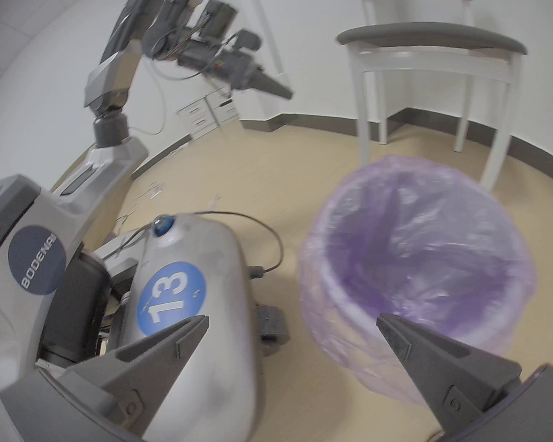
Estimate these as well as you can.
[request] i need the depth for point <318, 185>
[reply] Roughly 647 millimetres.
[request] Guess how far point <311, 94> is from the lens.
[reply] Roughly 893 millimetres.
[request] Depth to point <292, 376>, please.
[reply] Roughly 280 millimetres.
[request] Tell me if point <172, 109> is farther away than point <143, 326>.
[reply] Yes.
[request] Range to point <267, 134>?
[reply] Roughly 1269 millimetres.
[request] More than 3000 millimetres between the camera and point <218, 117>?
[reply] No.
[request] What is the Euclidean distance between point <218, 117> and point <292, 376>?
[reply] Roughly 2694 millimetres.
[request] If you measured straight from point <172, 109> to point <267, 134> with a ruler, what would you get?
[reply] Roughly 1702 millimetres.
